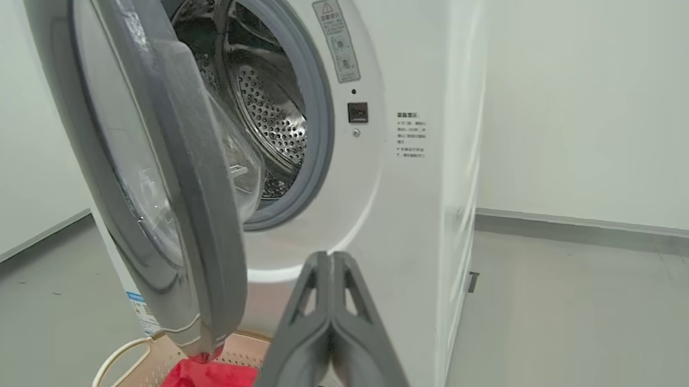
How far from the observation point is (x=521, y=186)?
0.994 meters

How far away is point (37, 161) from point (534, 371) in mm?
1325

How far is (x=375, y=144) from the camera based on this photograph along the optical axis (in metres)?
0.439

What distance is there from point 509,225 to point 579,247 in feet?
0.610

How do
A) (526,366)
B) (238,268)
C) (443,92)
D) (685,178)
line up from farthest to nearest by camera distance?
(685,178)
(526,366)
(443,92)
(238,268)

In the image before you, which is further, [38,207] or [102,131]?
[38,207]

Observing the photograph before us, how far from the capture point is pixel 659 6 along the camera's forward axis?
795mm

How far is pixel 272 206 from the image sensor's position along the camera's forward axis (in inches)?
20.57

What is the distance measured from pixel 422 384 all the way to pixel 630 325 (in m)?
0.458

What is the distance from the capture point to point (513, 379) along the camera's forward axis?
0.625 meters

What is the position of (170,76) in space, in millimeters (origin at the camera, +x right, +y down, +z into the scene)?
(-96, -63, 223)

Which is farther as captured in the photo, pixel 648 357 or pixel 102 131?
pixel 648 357

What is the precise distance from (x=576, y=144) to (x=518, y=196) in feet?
0.535

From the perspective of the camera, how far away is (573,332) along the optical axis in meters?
0.718

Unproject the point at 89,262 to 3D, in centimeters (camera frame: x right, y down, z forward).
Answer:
(-75.8, 19.9, 110.5)

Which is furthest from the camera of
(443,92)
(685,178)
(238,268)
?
(685,178)

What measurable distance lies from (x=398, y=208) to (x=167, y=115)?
273 millimetres

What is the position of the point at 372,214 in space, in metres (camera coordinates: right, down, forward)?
(0.029, 0.024, 0.452)

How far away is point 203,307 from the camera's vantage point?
27.1 cm

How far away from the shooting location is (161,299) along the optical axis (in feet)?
1.281

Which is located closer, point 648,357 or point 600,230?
point 648,357

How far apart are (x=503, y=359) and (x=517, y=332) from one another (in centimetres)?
8.3

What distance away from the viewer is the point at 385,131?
427mm
